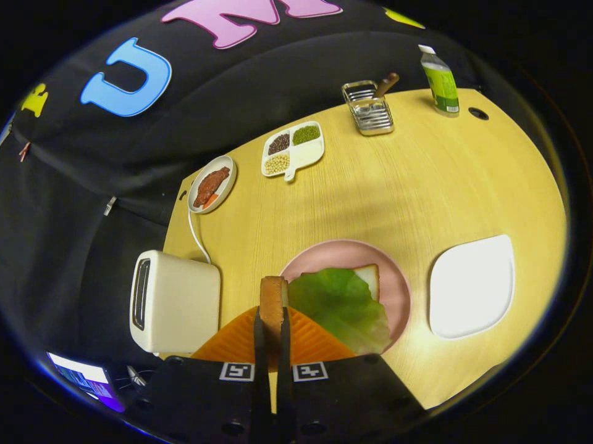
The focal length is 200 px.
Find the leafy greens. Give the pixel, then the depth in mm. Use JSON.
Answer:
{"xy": [341, 308], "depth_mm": 224}

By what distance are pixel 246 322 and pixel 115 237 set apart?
99.8cm

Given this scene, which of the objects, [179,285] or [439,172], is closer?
[439,172]

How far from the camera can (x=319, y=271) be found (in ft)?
0.877

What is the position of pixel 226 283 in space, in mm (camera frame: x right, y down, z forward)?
(-144, 147, 385)

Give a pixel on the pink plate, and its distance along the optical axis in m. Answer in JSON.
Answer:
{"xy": [397, 290], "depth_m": 0.220}

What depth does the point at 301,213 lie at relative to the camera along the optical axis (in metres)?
0.365

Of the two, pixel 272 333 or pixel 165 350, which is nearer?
pixel 272 333

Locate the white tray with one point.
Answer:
(471, 287)

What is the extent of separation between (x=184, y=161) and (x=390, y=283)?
788 millimetres

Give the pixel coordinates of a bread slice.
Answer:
[273,305]

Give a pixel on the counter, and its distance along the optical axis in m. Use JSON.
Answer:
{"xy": [431, 185], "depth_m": 0.260}

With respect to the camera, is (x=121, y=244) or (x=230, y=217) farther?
(x=121, y=244)

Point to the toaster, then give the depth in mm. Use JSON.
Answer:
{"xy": [175, 302], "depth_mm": 273}

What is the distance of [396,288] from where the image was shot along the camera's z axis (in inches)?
8.73

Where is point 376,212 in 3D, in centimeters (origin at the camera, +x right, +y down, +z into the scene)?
(12.3, -1.8, 29.5)

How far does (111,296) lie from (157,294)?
2.345 ft

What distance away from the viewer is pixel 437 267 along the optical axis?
0.688ft

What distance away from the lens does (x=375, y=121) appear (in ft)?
1.044

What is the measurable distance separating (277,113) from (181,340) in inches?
26.34

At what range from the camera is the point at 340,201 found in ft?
1.099

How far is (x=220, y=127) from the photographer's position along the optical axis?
1.768ft

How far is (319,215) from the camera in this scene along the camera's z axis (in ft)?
1.133
